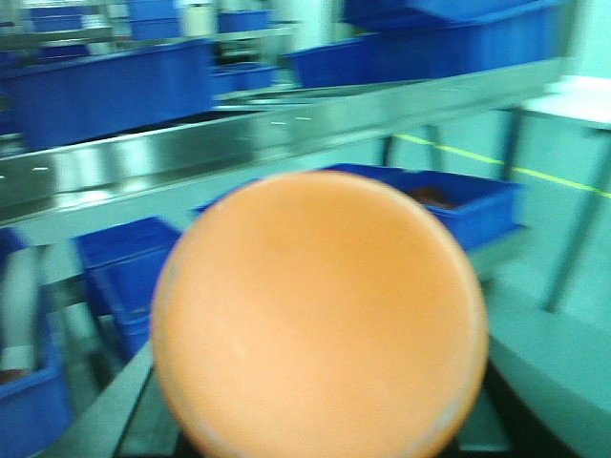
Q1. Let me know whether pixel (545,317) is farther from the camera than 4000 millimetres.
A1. no

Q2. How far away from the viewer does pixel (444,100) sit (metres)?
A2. 1.113

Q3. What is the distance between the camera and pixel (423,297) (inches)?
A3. 2.9

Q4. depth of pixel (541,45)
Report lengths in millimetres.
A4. 1311

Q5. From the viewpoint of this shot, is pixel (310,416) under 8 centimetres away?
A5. yes

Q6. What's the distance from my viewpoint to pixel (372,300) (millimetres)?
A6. 73

